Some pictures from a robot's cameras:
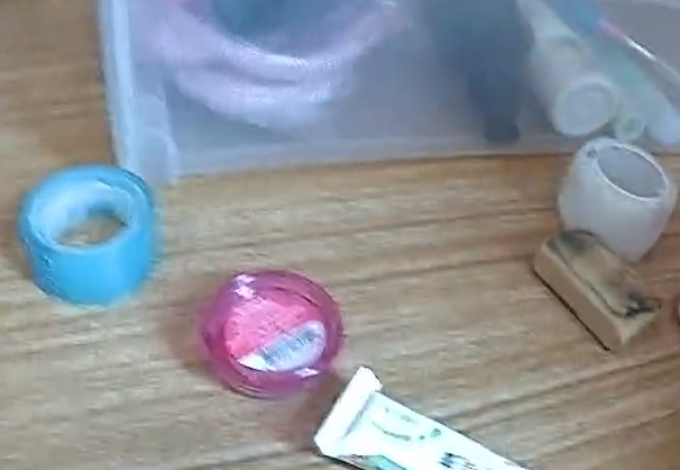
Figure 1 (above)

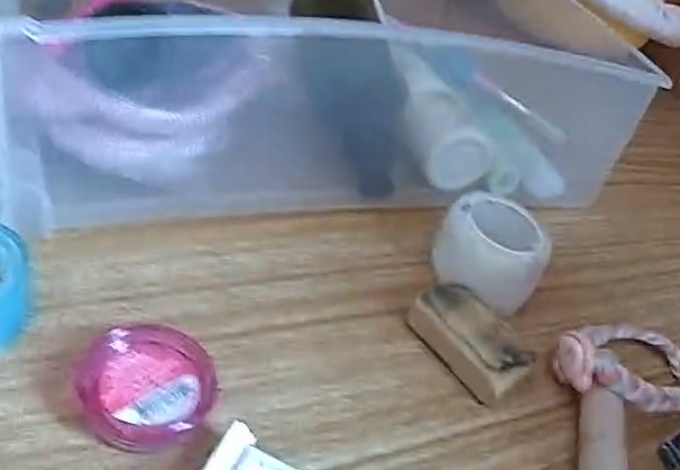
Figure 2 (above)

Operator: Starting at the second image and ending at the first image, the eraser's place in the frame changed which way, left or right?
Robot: Right.
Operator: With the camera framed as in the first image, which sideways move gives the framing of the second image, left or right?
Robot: Right.
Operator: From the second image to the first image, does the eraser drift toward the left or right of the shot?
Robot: Right.
